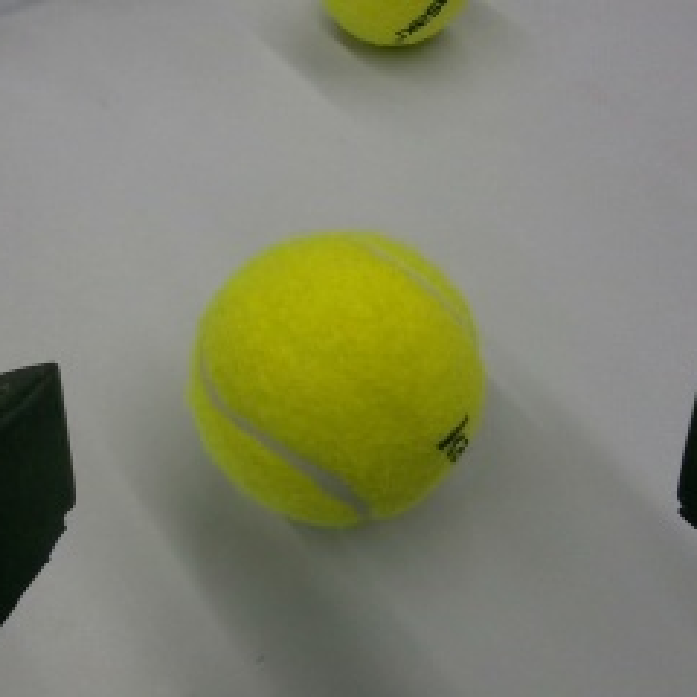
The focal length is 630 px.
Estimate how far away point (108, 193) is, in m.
0.22
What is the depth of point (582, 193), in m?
0.23
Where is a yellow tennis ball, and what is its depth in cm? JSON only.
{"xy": [338, 381], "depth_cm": 11.4}
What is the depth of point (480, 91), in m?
0.25
